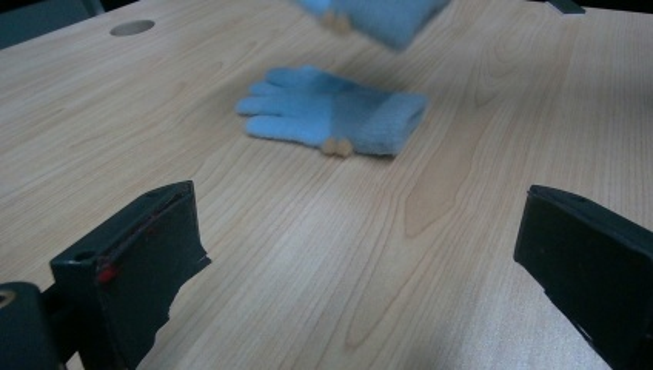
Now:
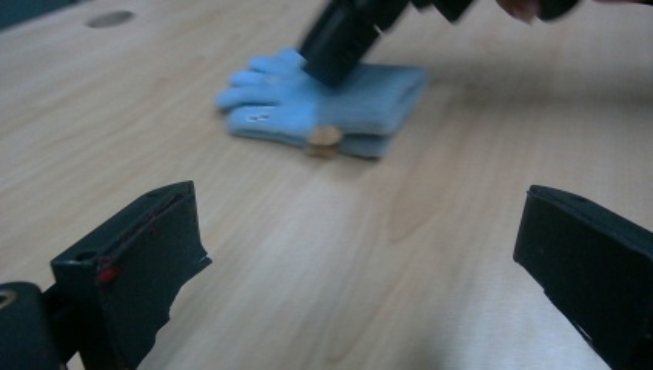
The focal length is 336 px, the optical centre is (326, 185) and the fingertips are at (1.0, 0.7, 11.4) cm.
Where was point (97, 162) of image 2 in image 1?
[124, 160]
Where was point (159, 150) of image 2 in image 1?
[181, 149]
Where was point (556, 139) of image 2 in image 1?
[566, 141]
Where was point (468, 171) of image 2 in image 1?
[481, 171]
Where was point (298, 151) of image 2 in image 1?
[315, 151]
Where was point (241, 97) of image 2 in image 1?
[257, 107]
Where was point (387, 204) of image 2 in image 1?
[402, 201]
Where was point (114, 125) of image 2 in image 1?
[139, 126]
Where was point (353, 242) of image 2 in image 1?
[370, 237]
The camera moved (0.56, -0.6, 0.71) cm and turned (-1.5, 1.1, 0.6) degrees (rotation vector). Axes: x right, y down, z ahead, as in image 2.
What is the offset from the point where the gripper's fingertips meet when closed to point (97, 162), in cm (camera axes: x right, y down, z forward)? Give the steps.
In image 1: (124, 160)
Lens distortion: small
With the camera's turn undone = (124, 160) rotated by (1.5, -1.1, -0.6) degrees = (114, 153)
Disparity in x = 114 − 97 = 17 px
Pixels from centre = 114 − 326 = -212 px
Depth = (focal length × move right − pixels from centre × move ahead) ÷ disparity = (336 × 0.56 − (-212) × 0.71) ÷ 17 = (188.16 − (-150.52)) ÷ 17 = 338.68 ÷ 17 = 19.9 cm
Right of the camera = (x − centre x) × depth ÷ focal length = (97 − 326) × 19.9 ÷ 336 = -13.6 cm
Down from the camera = (y − centre y) × depth ÷ focal length = (162 − 185) × 19.9 ÷ 336 = -1.4 cm
From the fingertips = (right, down, depth) − fingertips = (-13.6, -1.4, 19.9) − (1.0, 0.7, 11.4) = (-14.6, -2.1, 8.5) cm
If I closed now, would that point be between the fingertips? no
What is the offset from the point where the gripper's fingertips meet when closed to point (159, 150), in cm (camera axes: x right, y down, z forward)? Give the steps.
In image 1: (181, 149)
Lens distortion: small, but the shift is too small to rely on once the turn is undone
Depth ≈ 20.9 cm
Right of the camera = (x − centre x) × depth ÷ focal length = (159 − 326) × 20.9 ÷ 336 = -10.4 cm
Down from the camera = (y − centre y) × depth ÷ focal length = (150 − 185) × 20.9 ÷ 336 = -2.2 cm
From the fingertips = (right, down, depth) − fingertips = (-10.4, -2.2, 20.9) − (1.0, 0.7, 11.4) = (-11.4, -2.9, 9.5) cm
If I closed now, would that point be between the fingertips? no
